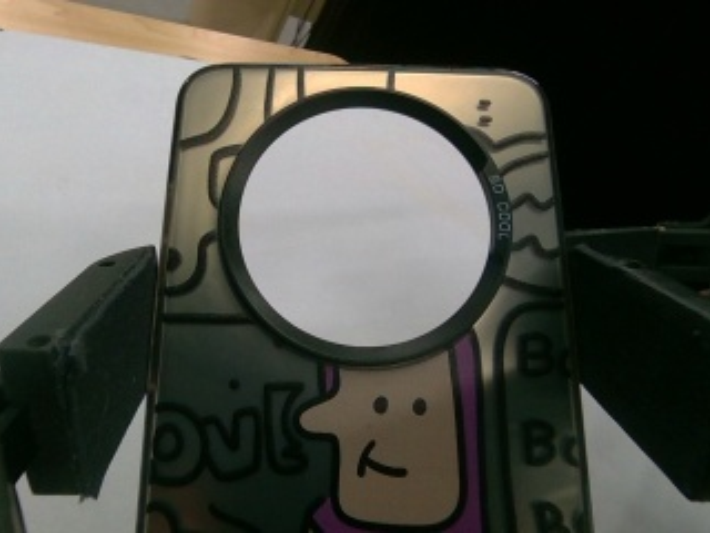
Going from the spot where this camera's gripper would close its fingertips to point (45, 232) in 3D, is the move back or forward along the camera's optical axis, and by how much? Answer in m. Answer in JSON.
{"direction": "forward", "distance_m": 0.077}

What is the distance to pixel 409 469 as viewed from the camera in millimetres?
78

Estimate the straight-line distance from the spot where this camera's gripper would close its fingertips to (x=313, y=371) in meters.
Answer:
0.04

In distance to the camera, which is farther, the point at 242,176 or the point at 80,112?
the point at 80,112

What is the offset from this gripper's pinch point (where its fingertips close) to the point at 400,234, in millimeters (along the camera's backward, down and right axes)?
(-3, -10, 11)

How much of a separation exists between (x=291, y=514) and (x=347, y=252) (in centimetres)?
5.8

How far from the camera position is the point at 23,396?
0.06 m

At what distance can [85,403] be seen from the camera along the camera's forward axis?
2.49 inches

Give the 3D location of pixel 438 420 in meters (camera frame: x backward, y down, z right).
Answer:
(-0.081, 0.025, 0.013)

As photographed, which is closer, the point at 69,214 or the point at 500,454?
the point at 500,454

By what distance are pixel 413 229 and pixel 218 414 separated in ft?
0.20

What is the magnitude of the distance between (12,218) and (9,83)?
102 millimetres

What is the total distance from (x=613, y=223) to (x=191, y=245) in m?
0.68

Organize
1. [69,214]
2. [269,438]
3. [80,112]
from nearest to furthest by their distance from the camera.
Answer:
[269,438] → [69,214] → [80,112]

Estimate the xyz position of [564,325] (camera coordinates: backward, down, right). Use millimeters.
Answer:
(-85, 10, 35)

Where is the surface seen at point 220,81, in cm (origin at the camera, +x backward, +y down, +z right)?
(-9.0, -3.6, -2.6)

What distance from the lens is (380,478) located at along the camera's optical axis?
7.7cm

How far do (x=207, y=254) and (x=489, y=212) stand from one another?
51 millimetres

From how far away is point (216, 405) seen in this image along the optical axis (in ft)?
0.26

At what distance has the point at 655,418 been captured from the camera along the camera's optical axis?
0.08 metres

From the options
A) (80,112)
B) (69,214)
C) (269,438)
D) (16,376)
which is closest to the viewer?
(16,376)

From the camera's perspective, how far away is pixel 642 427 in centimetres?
8.0

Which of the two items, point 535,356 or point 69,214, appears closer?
point 535,356

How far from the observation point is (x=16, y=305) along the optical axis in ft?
0.53

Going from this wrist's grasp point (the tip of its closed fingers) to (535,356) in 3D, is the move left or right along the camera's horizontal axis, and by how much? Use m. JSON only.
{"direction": "right", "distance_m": 0.031}

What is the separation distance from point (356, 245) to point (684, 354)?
0.213 feet

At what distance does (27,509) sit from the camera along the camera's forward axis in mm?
125
